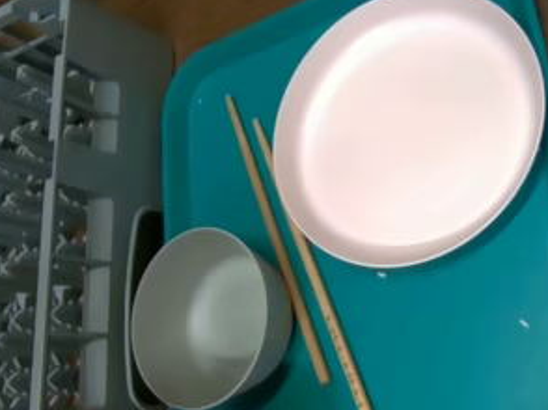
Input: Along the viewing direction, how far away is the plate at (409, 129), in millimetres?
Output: Its depth is about 399 millimetres.
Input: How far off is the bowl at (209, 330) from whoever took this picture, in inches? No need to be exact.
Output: 18 inches.
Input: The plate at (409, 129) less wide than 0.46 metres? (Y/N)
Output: Y
